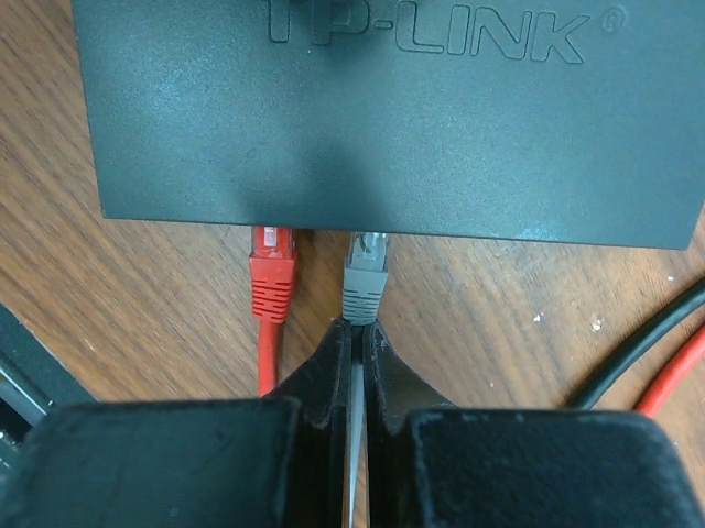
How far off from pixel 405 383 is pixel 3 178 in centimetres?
13.8

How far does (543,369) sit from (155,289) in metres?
0.141

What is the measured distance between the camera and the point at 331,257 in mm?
143

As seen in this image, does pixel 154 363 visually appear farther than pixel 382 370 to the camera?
Yes

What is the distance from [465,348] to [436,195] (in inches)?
2.63

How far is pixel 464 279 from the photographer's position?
14.6cm

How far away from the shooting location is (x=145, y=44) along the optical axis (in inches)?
3.81

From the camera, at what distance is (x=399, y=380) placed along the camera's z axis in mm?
91

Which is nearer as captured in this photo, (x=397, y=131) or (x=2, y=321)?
(x=397, y=131)

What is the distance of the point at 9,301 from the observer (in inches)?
5.76

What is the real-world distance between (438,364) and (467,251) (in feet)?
0.143

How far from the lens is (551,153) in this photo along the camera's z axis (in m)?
0.109

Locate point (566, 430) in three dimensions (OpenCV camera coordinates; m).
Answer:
(0.016, 0.012, 0.033)

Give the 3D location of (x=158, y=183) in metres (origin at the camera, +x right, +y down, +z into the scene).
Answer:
(-0.051, -0.022, 0.108)

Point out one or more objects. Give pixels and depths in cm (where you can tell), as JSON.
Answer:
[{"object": "grey cable", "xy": [355, 430]}, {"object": "seated red plug", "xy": [271, 268], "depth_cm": 13.5}, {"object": "grey plug", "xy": [366, 275], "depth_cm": 13.2}]

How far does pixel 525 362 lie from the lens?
0.158 metres

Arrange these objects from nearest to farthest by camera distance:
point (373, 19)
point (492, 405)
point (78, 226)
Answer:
point (373, 19), point (78, 226), point (492, 405)

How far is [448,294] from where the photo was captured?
0.148 m
